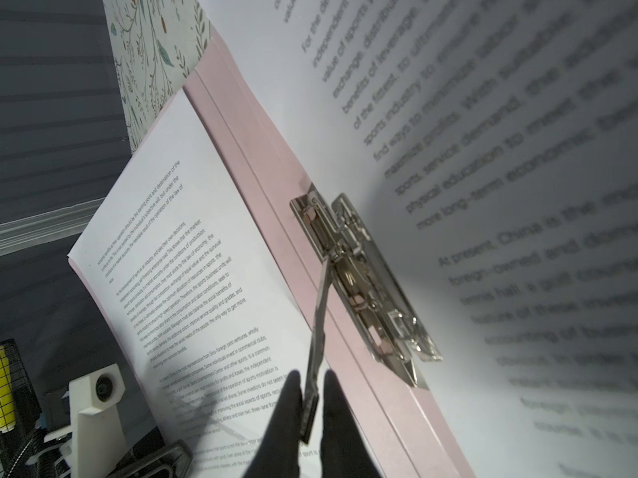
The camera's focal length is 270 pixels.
- At which pixel can you see a silver clip, and how far away, in centimetres?
= (360,281), 11.9 cm
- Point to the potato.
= not visible
- What's the depth to point (414,169) (centimetres)? Digits only.
= 8.6
